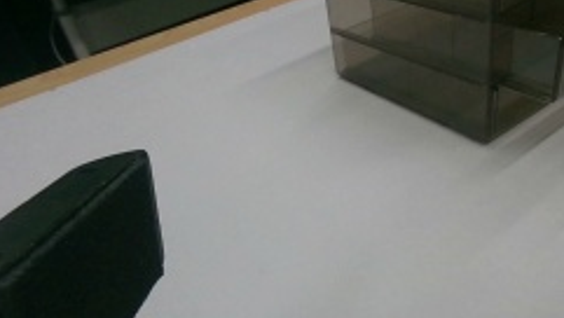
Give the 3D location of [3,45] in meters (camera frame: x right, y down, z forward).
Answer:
(-0.883, -0.361, 1.804)

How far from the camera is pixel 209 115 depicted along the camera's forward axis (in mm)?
359

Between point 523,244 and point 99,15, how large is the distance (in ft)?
5.882

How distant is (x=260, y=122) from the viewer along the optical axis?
0.337 meters

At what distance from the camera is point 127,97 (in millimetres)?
411

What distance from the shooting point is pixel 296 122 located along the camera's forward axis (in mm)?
329

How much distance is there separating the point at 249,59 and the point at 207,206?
0.187 meters

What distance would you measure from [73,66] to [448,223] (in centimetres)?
38.5

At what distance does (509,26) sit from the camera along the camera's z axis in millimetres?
238

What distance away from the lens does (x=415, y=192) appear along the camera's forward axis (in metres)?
0.250

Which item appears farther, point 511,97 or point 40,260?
point 511,97

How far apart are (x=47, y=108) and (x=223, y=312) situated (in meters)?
0.275

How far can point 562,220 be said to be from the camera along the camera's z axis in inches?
8.38

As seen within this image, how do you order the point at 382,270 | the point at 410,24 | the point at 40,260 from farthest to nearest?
the point at 410,24
the point at 382,270
the point at 40,260

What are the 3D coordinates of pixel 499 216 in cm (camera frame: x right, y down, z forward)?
(10.1, 2.7, 22.4)

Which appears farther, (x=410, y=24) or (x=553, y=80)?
(x=410, y=24)

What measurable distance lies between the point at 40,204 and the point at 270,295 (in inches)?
5.76

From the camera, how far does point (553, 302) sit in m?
0.180

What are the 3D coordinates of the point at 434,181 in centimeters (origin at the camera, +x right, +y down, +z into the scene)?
(7.8, 1.1, 25.4)

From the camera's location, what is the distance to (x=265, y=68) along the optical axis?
40.5 centimetres

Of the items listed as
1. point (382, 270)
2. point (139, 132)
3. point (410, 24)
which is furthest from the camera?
point (139, 132)

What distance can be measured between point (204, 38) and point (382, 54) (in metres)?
0.226
